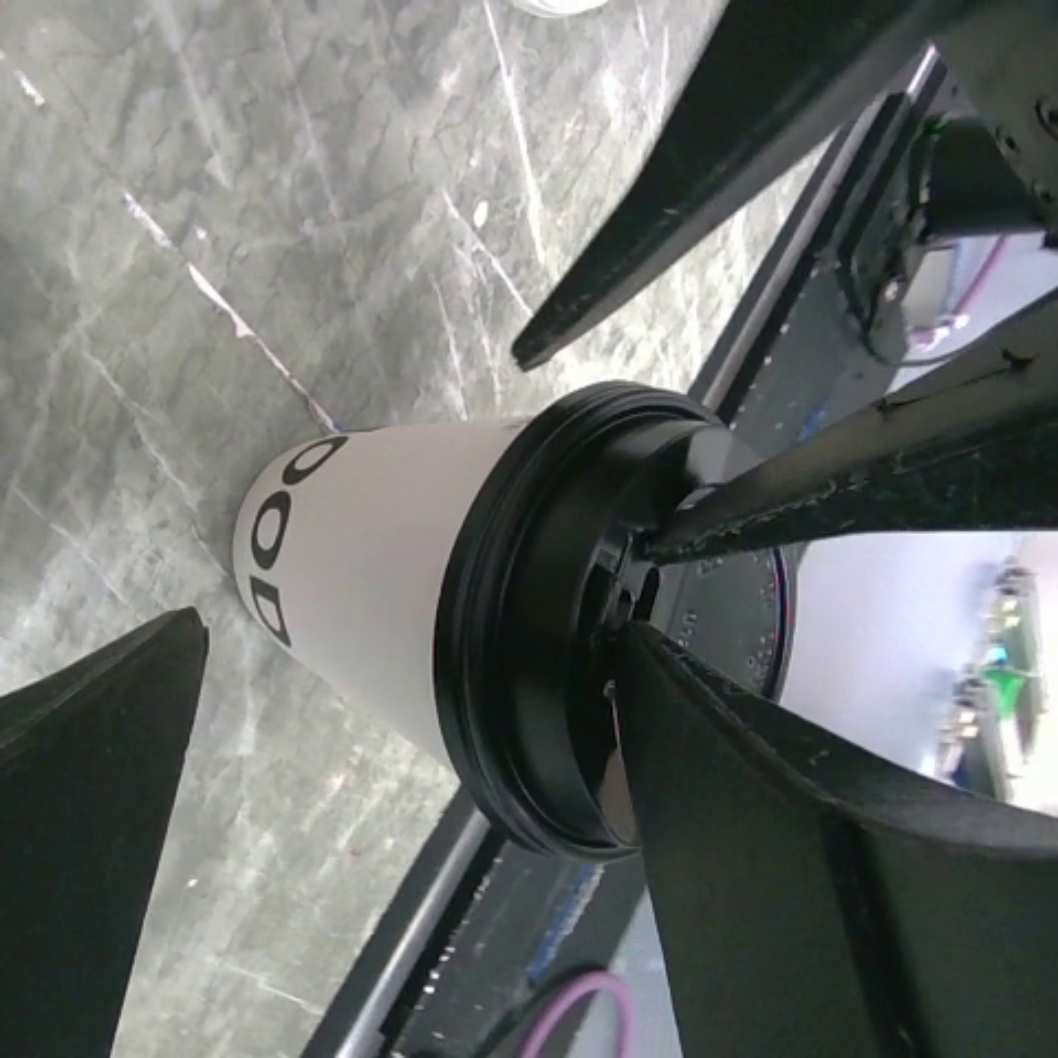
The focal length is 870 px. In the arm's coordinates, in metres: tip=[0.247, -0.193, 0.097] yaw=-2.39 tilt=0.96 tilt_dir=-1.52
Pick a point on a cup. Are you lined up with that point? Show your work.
Cup: at (375, 585)
Going straight down, the gripper lands at: (403, 637)
Error right in the picture ≈ 0.008 m (measured in the arm's xy plane; from this camera angle, the point appears left of the landing spot)
Error up in the picture ≈ 0.005 m
Picture right, in the arm's axes = (cos(yaw), sin(yaw)) = (cos(-2.39), sin(-2.39)) = (-0.731, -0.683)
Picture up, in the arm's axes = (-sin(yaw), cos(yaw)) = (0.683, -0.731)
Move = error right × picture right + error up × picture up = 0.008 × (-0.731, -0.683) + 0.005 × (0.683, -0.731) = (-0.002, -0.009) m
Goal = tip + move = (0.247, -0.193) + (-0.002, -0.009) = (0.245, -0.202) m
Length of the move = √((-0.002)² + (-0.009)²) = 0.009 m
Lined up (within 0.02 m)? 0.009 < 0.02, so yes
